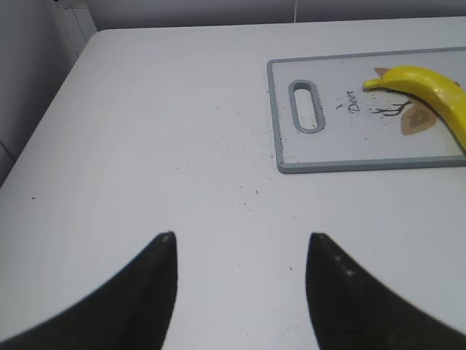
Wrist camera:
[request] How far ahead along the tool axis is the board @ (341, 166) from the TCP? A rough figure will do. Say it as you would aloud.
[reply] two hundred ninety-six millimetres
